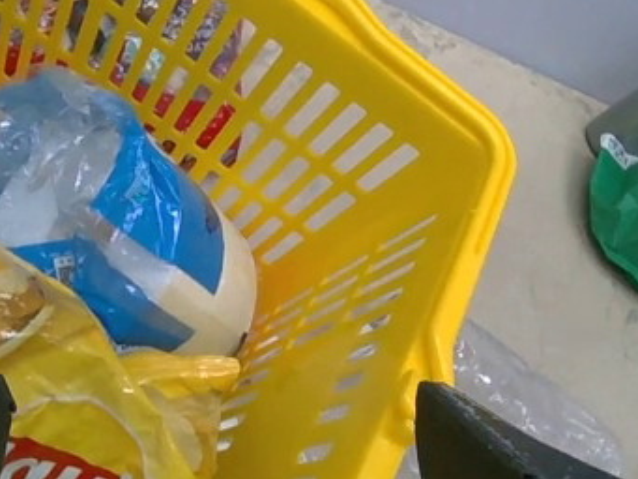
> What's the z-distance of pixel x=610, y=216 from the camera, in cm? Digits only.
69.7
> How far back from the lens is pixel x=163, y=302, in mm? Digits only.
313
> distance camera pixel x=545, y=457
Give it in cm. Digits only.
10.4
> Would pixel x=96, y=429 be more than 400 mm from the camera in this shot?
no
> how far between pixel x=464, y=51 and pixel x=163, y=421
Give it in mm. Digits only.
589
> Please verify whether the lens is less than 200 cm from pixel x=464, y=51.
yes
